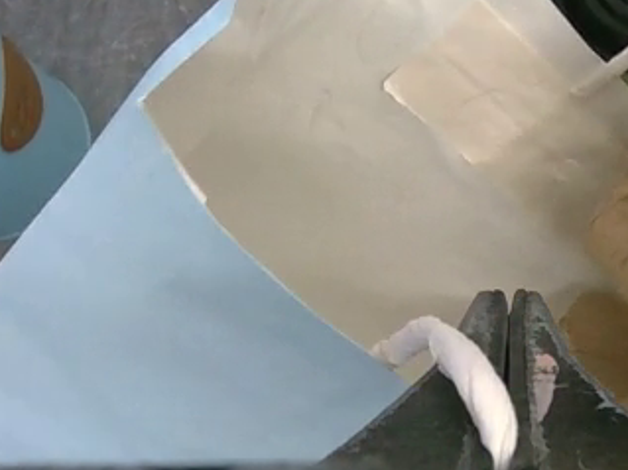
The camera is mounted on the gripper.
Input: Could you estimate how far the surface at (607, 138) is from the camera? (in cm) Tell me briefly.
Output: 23.7 cm, roughly.
Input: How far apart, point to point, are the surface at (453, 93) and the surface at (441, 225)? (in cm) Tell me briefly.
Output: Somewhere around 4.0 cm.
Input: Does the surface at (585, 113) lie beyond 9.9 cm of the camera? Reply YES or NO.
Output: YES.
